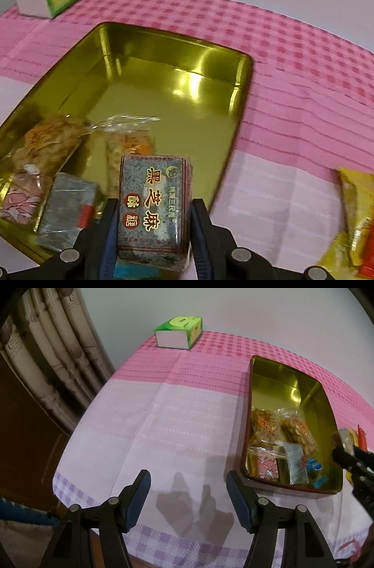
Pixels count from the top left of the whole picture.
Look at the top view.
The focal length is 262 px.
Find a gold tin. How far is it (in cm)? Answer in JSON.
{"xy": [181, 52], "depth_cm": 26.2}
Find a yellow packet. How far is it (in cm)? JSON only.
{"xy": [355, 233], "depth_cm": 15.2}
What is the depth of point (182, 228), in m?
0.102
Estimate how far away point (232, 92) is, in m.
0.262
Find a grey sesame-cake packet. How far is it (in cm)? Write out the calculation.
Pixel: (154, 209)
Endpoints: (119, 212), (189, 215)
Span in the image = √((189 - 119)² + (215 - 212)²) = 70 px
True span ≈ 2.9 cm
Depth = focal length × true span / span in the image = 262 × 2.9 / 70 = 10.9 cm
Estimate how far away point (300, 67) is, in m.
0.290
